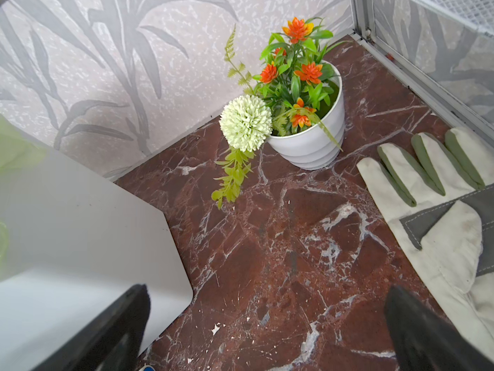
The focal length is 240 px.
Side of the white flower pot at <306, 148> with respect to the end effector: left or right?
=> right
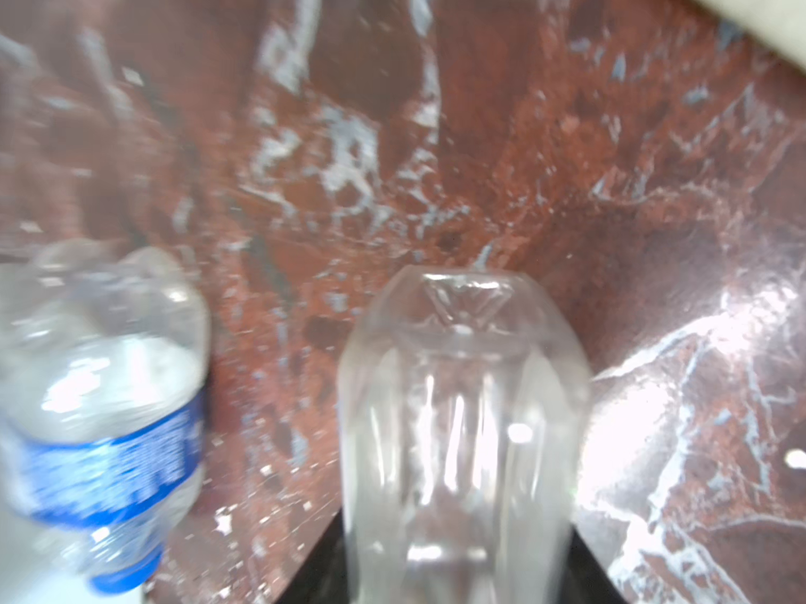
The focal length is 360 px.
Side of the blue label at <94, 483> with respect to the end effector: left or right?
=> left
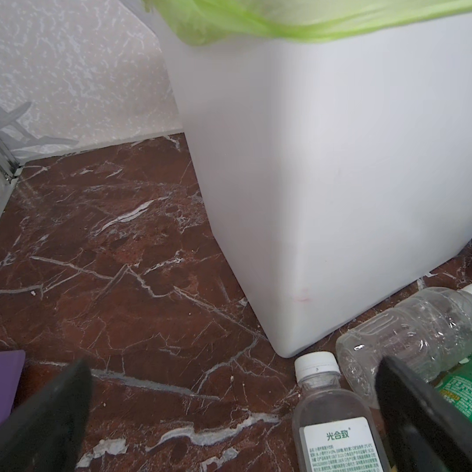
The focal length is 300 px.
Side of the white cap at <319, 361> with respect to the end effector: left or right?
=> right
